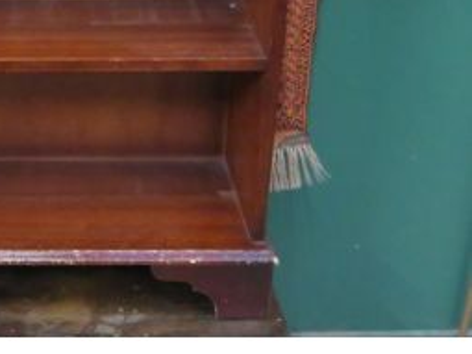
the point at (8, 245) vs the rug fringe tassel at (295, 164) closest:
The point at (8, 245).
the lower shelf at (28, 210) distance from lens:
2.28 metres.
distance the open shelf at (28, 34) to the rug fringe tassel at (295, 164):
0.62 metres.
